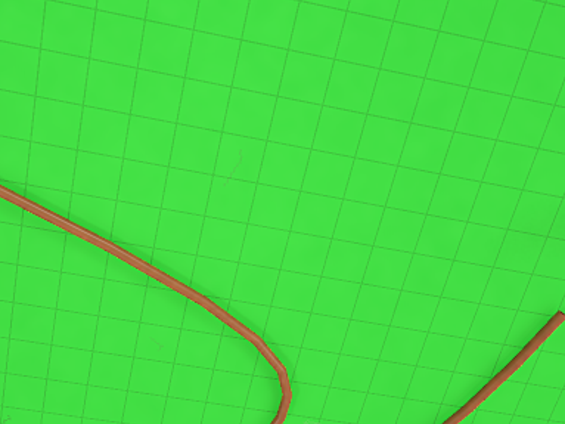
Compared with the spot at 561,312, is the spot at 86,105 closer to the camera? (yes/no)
Yes.
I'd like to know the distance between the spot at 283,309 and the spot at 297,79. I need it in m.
approx 0.069 metres
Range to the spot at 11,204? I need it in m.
Approximately 0.180 metres.
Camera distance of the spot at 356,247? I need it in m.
That's 0.196 metres.
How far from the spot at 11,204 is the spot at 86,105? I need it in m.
Around 0.035 metres.
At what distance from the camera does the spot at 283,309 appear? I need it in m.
Somewhere near 0.201 metres.
